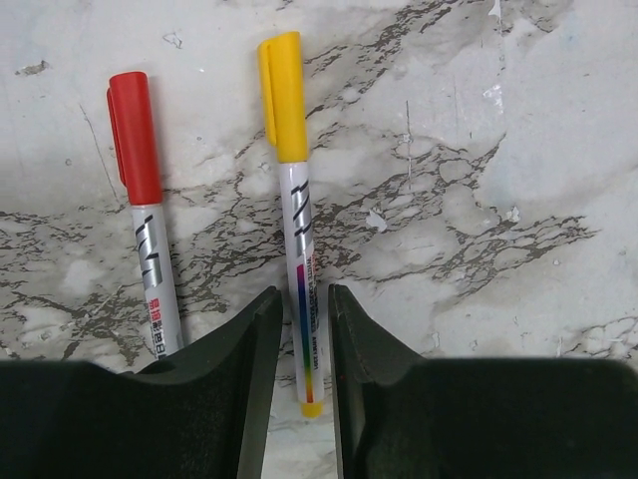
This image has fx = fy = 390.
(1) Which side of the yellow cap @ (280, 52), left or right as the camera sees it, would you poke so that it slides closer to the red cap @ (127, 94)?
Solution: right
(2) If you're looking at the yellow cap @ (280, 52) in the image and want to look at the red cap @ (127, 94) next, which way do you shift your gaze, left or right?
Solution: left
